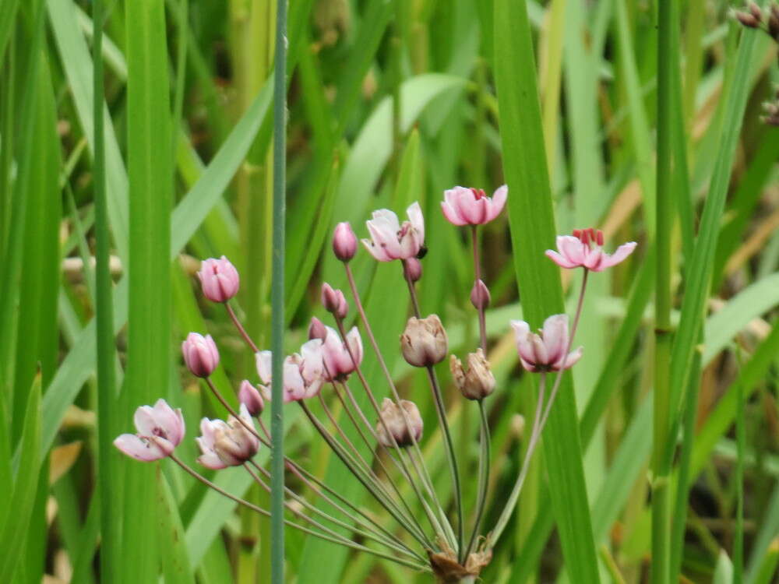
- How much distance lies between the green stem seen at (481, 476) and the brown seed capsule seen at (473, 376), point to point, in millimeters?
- They're about 26mm apart.
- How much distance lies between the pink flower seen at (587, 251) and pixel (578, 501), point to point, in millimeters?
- They're about 89mm apart.
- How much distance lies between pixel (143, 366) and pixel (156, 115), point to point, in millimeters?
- They're about 74mm apart.
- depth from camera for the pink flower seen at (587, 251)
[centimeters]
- Maybe 43.5cm.
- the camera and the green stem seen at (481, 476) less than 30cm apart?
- No.
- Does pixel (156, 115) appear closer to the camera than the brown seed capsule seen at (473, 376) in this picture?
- No.
